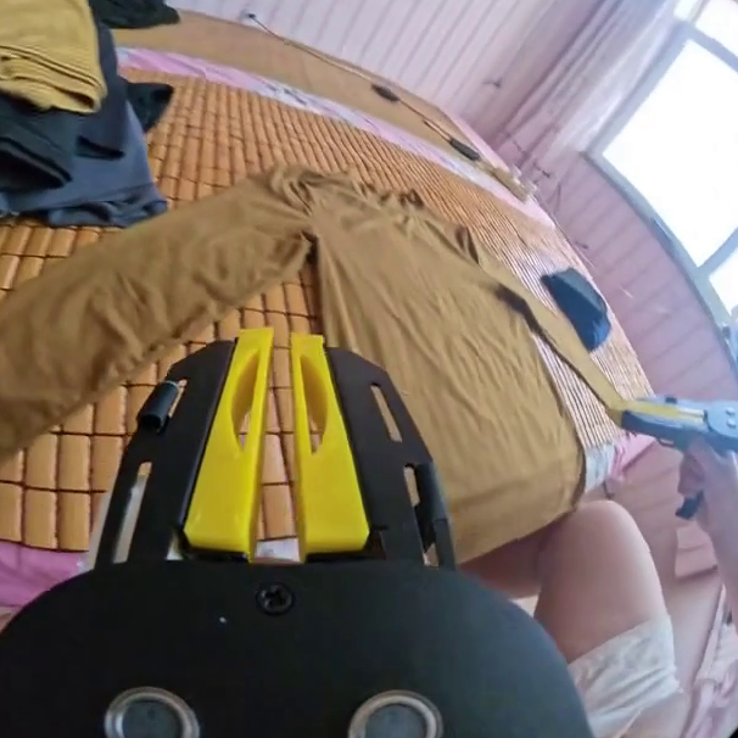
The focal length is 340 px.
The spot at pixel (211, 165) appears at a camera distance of 35.7 cm.
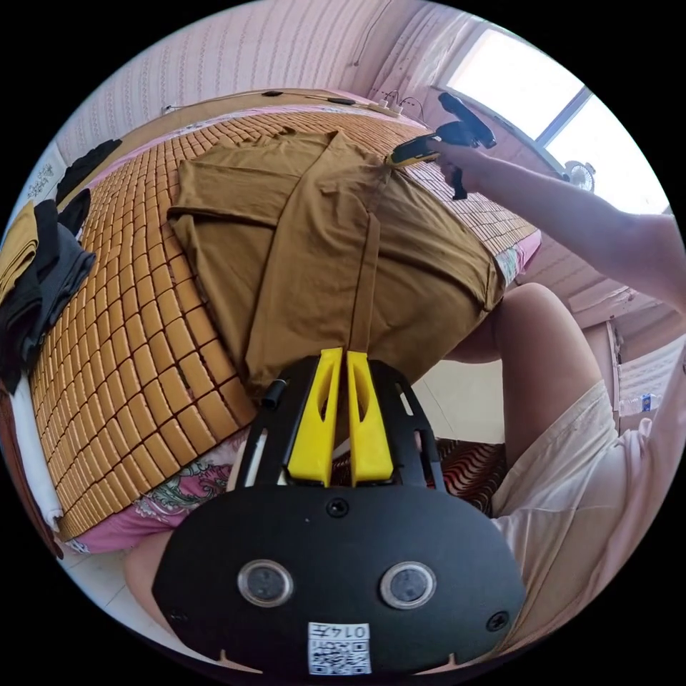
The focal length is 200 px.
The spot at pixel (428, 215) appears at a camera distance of 27.5 cm.
